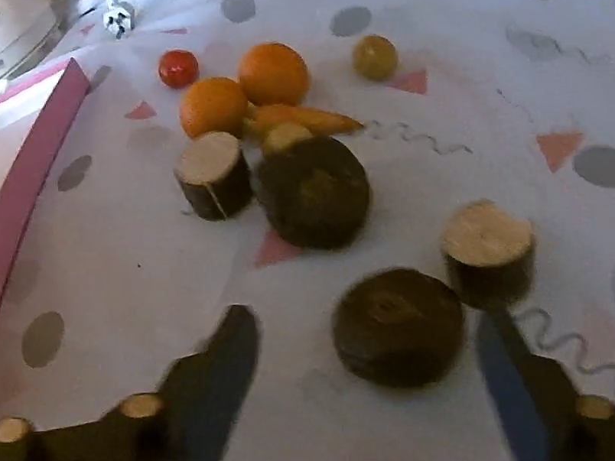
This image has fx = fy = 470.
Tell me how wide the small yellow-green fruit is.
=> 2.6 cm
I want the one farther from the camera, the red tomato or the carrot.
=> The red tomato
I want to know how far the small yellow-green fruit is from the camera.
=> 25.7 cm
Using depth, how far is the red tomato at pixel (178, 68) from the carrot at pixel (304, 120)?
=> 11.9 cm
